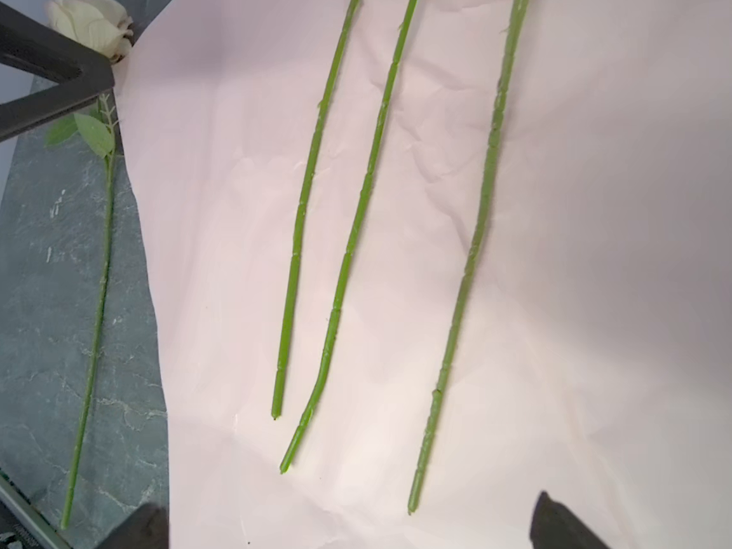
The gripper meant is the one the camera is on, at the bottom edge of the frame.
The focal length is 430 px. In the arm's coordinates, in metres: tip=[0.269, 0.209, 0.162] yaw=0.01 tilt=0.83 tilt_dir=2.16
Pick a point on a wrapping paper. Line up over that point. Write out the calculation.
Wrapping paper: at (701, 369)
Going straight down, the gripper lands at: (492, 441)
Offset right in the picture ≈ 0.088 m
Offset up in the picture ≈ 0.033 m
Picture right, in the arm's axes = (cos(yaw), sin(yaw)) = (cos(0.01), sin(0.01)) = (1.000, 0.010)
Picture up, in the arm's axes = (-sin(yaw), cos(yaw)) = (-0.010, 1.000)
Move = offset right · picture right + offset up · picture up = 0.088 · (1.000, 0.010) + 0.033 · (-0.010, 1.000) = (0.088, 0.034) m
Goal = tip + move = (0.269, 0.209) + (0.088, 0.034) = (0.357, 0.243) m
Distance to move = √(0.088² + 0.034²) = 0.094 m
Already lined up (within 0.02 m)? 0.094 ≥ 0.02, so no
